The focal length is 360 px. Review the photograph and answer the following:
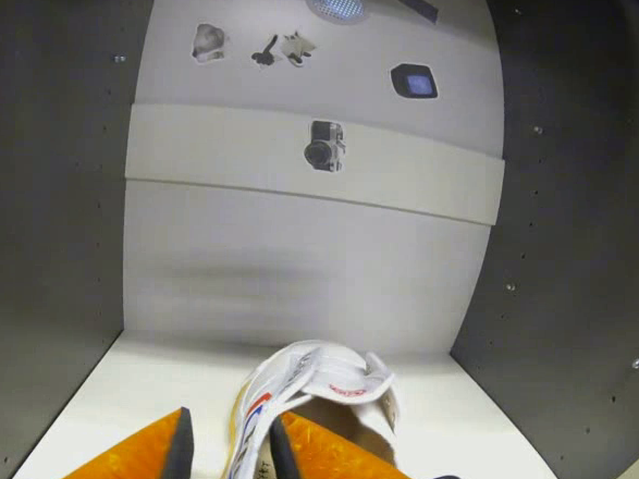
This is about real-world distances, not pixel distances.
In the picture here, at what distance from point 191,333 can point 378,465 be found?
24.8 centimetres

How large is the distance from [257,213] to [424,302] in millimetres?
182

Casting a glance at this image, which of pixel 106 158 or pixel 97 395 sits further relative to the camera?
pixel 106 158

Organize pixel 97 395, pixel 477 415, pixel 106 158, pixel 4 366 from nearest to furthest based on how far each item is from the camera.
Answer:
pixel 4 366 → pixel 97 395 → pixel 106 158 → pixel 477 415

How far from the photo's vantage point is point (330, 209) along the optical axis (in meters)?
0.295

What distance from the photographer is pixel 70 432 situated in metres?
0.143

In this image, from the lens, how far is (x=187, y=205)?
0.899ft

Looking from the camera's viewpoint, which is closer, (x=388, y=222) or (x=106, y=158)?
(x=106, y=158)

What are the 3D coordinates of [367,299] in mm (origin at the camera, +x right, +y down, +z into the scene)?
(45, 61, 319)

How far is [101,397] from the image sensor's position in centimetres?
18.6

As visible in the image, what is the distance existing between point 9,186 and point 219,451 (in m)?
0.202

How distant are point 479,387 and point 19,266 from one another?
0.369m

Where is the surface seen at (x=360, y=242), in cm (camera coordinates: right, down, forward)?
(3.6, 0.2, 30.5)

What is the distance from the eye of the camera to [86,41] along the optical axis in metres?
0.149

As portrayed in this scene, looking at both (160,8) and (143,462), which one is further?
(160,8)

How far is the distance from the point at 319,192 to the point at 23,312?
234 mm

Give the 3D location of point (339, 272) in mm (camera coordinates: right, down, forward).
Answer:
(18, 32, 308)

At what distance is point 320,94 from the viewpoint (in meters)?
0.279

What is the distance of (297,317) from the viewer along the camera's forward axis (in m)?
0.310

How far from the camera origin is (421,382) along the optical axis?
289 millimetres

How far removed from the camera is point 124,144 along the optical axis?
0.247m

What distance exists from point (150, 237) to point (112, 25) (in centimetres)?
20.2

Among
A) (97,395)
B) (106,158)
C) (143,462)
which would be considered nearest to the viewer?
(143,462)
